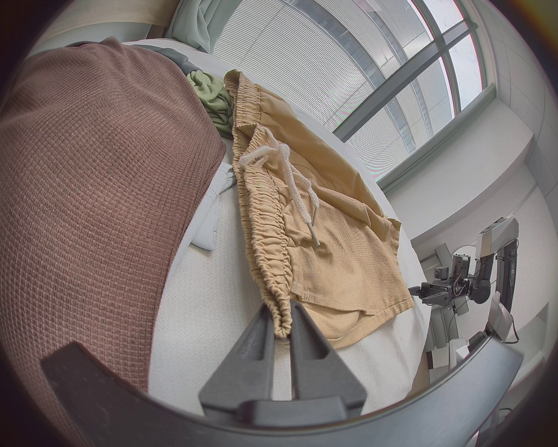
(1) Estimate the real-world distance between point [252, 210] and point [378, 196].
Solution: 882 millimeters
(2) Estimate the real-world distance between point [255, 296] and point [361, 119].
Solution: 1586 millimeters
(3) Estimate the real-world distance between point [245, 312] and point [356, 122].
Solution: 1591 millimeters
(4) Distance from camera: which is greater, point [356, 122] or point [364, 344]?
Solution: point [356, 122]
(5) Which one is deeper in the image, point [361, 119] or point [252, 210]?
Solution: point [361, 119]
